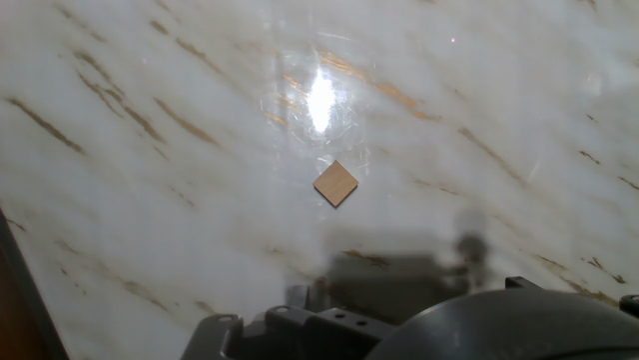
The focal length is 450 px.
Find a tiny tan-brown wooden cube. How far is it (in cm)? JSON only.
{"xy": [335, 183], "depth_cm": 42.2}
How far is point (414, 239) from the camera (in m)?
0.431
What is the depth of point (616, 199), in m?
0.430
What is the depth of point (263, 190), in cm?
43.0
